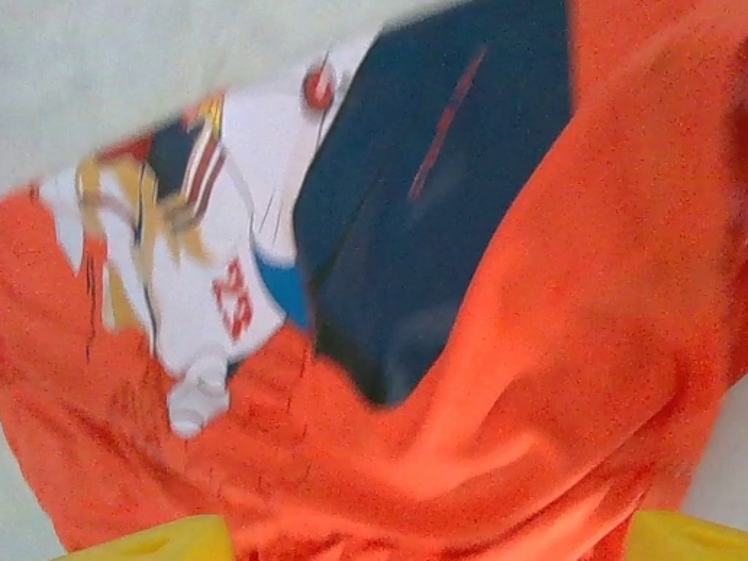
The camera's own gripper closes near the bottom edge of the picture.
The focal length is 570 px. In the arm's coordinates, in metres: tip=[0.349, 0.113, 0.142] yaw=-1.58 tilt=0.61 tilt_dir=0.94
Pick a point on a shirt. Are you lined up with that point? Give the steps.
Shirt: pixel (599, 342)
Spot straight below the gripper: (579, 409)
Error right in the picture ~ 0.005 m
Error up in the picture ~ 0.020 m
Picture right, in the arm's axes = (cos(yaw), sin(yaw)) = (cos(-1.58), sin(-1.58)) = (-0.009, -1.000)
Picture up, in the arm's axes = (-sin(yaw), cos(yaw)) = (1.000, -0.009)
Move = error right * picture right + error up * picture up = 0.005 * (-0.009, -1.000) + 0.020 * (1.000, -0.009) = (0.020, -0.005) m
Goal = tip + move = (0.349, 0.113) + (0.020, -0.005) = (0.369, 0.108) m
Length of the move = sqrt(0.020**2 + (-0.005)**2) = 0.021 m
Lined up (within 0.02 m)? 0.021 >= 0.02, so no
